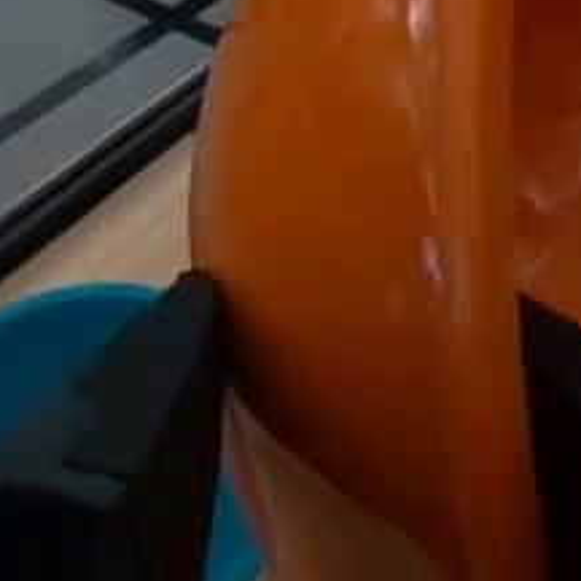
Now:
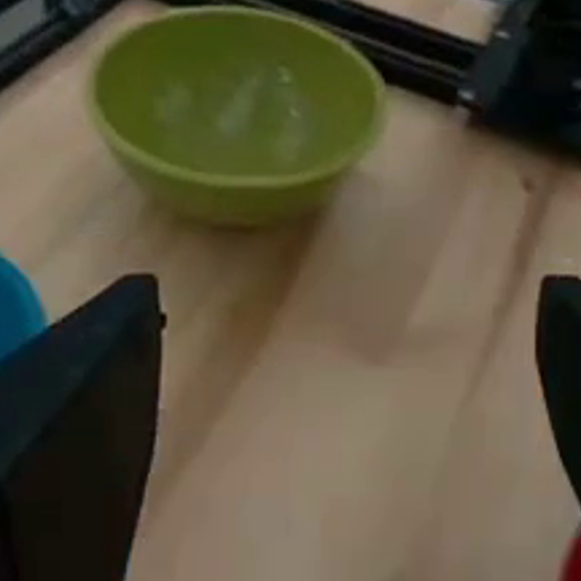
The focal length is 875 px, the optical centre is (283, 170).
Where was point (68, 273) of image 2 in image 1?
hidden
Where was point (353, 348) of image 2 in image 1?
out of view
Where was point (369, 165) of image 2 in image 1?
out of view
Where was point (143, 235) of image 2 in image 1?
hidden
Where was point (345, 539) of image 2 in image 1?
out of view
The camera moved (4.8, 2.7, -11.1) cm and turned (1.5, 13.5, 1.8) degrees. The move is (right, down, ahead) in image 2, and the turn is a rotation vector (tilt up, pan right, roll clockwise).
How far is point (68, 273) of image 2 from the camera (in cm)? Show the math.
Match in image 1: hidden, so can't triangulate
Estimated depth ≈ 53.1 cm
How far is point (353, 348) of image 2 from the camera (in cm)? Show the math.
Match in image 1: out of view, so can't triangulate
Estimated depth ≈ 51.2 cm
